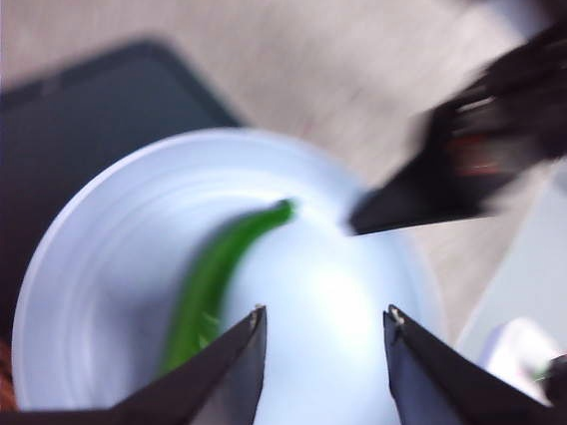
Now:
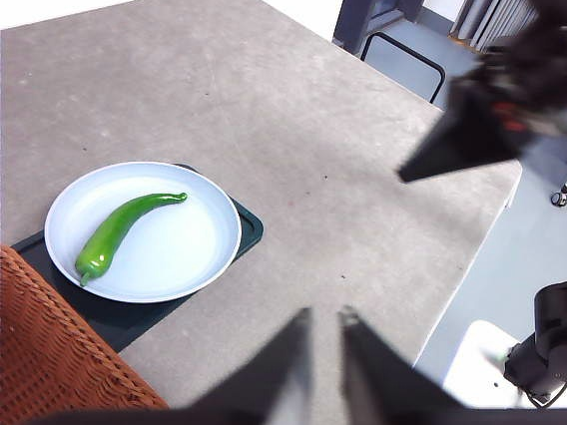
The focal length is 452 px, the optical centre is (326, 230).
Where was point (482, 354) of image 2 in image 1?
[520, 365]
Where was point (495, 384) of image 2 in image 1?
hidden
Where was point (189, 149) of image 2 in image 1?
[169, 20]
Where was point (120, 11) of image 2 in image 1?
out of view
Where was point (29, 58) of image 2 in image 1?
out of view
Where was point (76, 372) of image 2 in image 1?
out of view
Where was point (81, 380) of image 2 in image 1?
out of view
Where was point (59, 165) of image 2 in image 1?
out of view
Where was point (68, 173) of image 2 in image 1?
out of view
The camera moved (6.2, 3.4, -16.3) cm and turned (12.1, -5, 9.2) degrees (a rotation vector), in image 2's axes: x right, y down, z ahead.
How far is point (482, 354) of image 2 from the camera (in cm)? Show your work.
In image 1: (520, 365)
Lens distortion: small
Corrected for the turn = (520, 365) rotated by (-12.1, 5, -9.2) degrees = (619, 445)
Shift in x = 619 - 482 = 137 px
Pixels from centre = 619 - 326 = 293 px
Depth = (focal length × move right - pixels from centre × move ahead) / shift = (452 × 6.2 - 293 × (-16.3)) / 137 = (2802.4 - (-4775.9)) / 137 = 7578.3 / 137 = 55.3 cm
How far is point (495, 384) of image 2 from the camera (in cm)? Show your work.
In image 1: hidden, so can't triangulate
Depth by eye ≈ 52.9 cm
